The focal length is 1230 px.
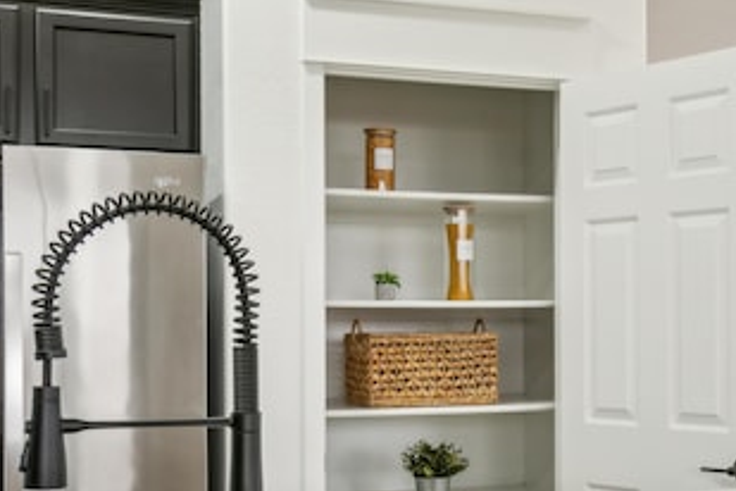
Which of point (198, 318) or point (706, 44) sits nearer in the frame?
point (198, 318)

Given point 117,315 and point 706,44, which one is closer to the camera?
point 117,315

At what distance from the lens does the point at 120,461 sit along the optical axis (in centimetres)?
332

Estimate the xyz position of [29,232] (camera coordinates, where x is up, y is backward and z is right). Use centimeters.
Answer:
(3, -328, -86)

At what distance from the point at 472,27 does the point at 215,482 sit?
1.50m

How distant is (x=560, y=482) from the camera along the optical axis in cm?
364

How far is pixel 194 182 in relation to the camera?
11.2ft

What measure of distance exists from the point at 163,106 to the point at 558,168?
46.5 inches

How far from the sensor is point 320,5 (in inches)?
138

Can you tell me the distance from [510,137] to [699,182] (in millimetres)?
1086

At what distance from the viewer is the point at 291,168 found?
347 cm

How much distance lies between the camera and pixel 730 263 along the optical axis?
3186mm

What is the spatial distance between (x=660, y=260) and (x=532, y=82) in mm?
695

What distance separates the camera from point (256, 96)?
11.3ft

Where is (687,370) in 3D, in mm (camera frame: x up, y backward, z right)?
(-343, -3285, 873)

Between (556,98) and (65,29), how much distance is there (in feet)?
4.87

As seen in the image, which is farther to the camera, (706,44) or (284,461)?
(706,44)

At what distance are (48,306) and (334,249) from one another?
275cm

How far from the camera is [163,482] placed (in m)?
3.34

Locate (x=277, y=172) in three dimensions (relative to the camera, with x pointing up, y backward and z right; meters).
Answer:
(0.20, -3.45, -0.25)

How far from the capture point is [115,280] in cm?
333
